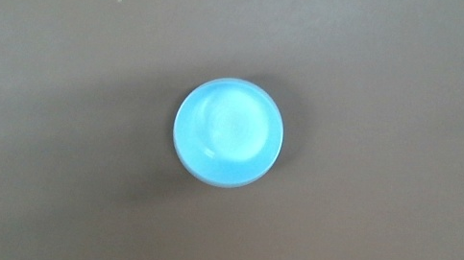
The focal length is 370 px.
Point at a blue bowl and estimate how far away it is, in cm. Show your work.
Pixel: (228, 130)
Opposite edges: (173, 132), (283, 132)
Apparent size = 283 − 173 = 110 px
True size ≈ 12.7 cm
Depth = focal length × true size / apparent size = 370 × 12.7 / 110 = 42.7 cm
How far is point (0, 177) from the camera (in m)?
0.46
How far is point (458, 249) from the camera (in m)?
0.51
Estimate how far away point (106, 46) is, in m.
0.42
